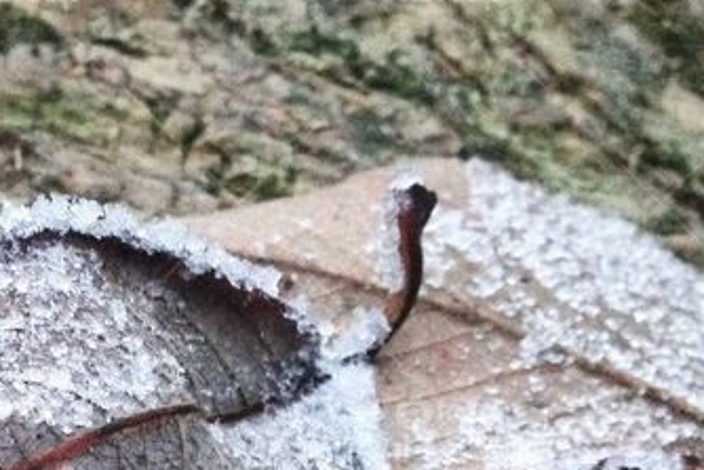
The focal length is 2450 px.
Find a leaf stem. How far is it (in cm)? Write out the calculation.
Location: (407, 251)
Opposite edges: (386, 344), (416, 180)
Apparent size = sqrt((416 - 386)**2 + (344 - 180)**2) = 167 px
Physical size ~ 1.1 cm
Depth = focal length * physical size / apparent size = 2450 * 1.1 / 167 = 16.1 cm
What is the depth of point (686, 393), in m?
0.168
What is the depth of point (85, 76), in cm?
20.4
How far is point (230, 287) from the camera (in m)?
0.158
